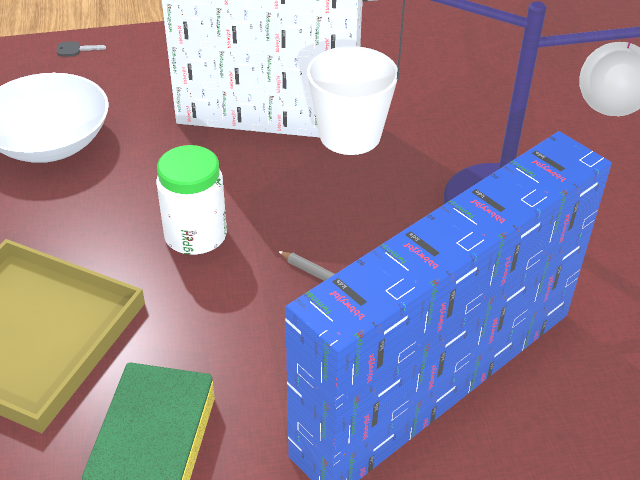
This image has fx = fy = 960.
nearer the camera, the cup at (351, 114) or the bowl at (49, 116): the cup
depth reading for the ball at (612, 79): 33.0 in
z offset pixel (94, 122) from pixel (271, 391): 9.3 in
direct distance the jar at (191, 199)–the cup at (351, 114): 6.6 in
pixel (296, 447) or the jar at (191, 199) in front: pixel (296, 447)
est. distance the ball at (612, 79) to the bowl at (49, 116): 24.1 in
